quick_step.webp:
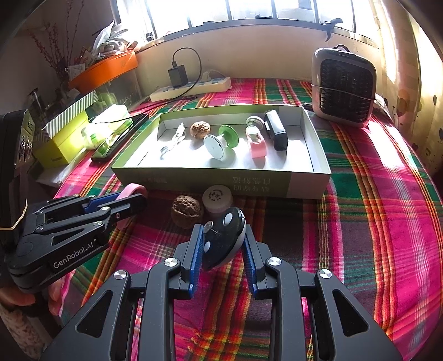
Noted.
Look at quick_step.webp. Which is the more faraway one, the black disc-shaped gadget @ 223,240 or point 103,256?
Farther: point 103,256
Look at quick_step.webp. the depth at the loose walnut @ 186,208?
About 14.1 centimeters from the camera.
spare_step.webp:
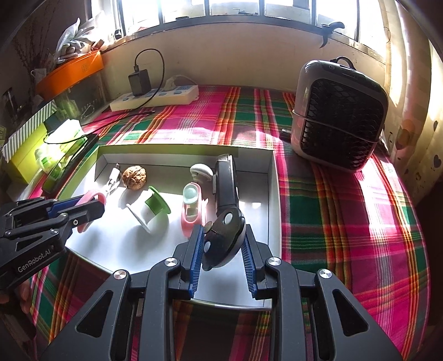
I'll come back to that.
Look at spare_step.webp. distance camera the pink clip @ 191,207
Around 14.6 centimeters.
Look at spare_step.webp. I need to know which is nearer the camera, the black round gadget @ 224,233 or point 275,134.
Looks like the black round gadget @ 224,233.
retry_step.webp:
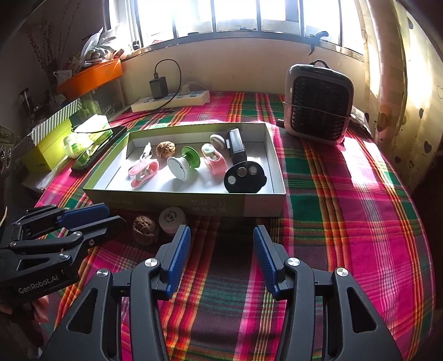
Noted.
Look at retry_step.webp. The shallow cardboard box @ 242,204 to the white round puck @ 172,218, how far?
Close to 6.9 centimeters.
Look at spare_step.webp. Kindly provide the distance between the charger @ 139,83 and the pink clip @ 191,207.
Close to 38.4 centimeters.
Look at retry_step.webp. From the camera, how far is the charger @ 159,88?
43.2 centimeters from the camera.
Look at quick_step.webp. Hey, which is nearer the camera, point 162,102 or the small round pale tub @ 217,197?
That would be the small round pale tub @ 217,197.
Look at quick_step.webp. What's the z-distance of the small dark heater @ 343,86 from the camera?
Estimated at 18.1 centimeters.
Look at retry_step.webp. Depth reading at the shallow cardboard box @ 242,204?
Roughly 15.7 centimeters from the viewpoint.
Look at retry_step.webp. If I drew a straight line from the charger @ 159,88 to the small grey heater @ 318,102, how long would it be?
Looks like 43.8 centimeters.
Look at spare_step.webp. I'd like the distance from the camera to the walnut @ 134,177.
Roughly 17.5 centimeters.
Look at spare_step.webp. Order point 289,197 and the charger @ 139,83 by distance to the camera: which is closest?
It looks like point 289,197 is nearer.
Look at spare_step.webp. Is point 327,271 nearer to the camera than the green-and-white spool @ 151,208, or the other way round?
The nearer one is point 327,271.
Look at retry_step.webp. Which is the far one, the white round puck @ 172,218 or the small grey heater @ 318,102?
the small grey heater
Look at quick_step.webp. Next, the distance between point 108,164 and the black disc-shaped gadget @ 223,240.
The distance is about 27.9 centimeters.
